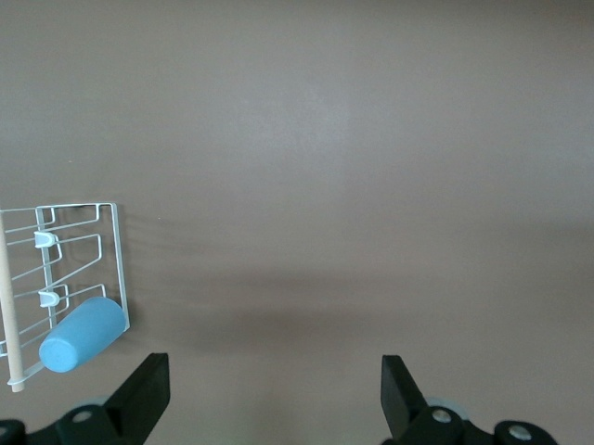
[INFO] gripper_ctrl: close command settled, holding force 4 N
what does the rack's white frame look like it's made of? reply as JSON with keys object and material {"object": "rack frame", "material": "coated metal wire"}
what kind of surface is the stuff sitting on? It's a plain, smooth grey-beige surface with soft shadows and a faint sheen.
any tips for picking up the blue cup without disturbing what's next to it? Grip it gently around the sides and lift it straight up so it doesn't snag on the rack.
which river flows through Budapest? The Danube
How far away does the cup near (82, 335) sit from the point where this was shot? 19.8 inches.
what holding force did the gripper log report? 4 N
